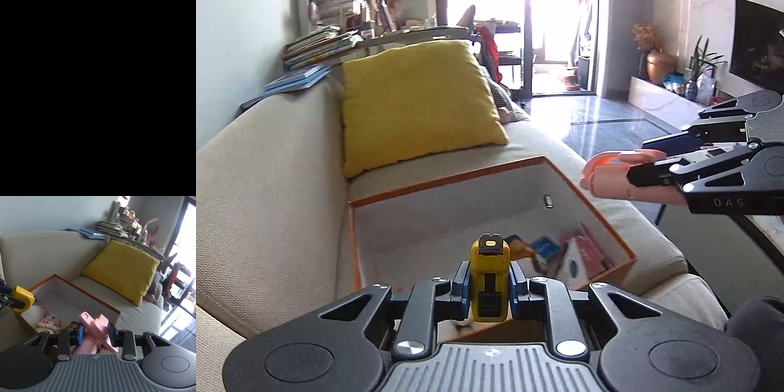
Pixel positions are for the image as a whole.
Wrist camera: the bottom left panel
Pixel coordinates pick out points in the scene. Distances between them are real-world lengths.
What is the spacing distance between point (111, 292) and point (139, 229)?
1264mm

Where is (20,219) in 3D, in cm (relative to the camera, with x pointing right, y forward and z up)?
(-44.2, 42.9, 43.7)

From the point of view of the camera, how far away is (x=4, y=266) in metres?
0.31

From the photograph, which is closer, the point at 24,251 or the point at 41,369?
the point at 41,369

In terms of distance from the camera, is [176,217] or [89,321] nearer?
[89,321]

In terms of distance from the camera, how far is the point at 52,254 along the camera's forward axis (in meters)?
0.52

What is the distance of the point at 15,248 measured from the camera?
0.33 meters

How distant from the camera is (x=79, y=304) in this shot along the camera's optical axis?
1.373 feet

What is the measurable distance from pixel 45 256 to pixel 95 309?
13.89 inches

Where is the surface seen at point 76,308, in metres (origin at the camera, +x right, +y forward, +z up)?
(-0.082, 0.436, -0.054)

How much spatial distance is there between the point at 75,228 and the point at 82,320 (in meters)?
0.94

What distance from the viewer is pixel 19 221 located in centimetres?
42.8

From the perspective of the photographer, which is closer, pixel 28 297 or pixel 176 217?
pixel 28 297

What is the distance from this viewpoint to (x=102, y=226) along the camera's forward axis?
101.7 centimetres

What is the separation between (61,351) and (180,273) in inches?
89.36

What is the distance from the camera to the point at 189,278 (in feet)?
5.38

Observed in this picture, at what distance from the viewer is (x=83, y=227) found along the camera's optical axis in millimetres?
903

